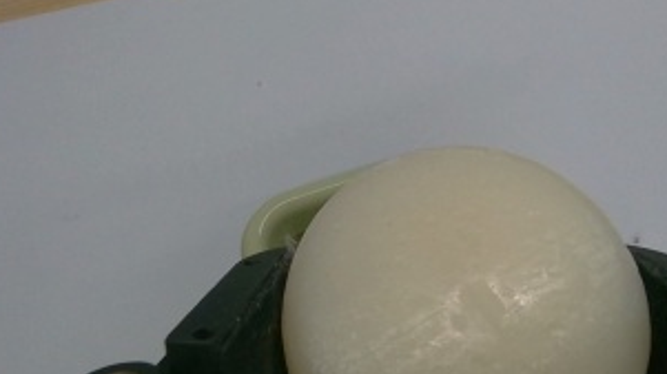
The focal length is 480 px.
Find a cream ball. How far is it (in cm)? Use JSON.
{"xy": [466, 321], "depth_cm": 7.3}
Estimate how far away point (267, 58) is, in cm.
23.0
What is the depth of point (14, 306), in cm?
17.7
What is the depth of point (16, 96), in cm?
22.3
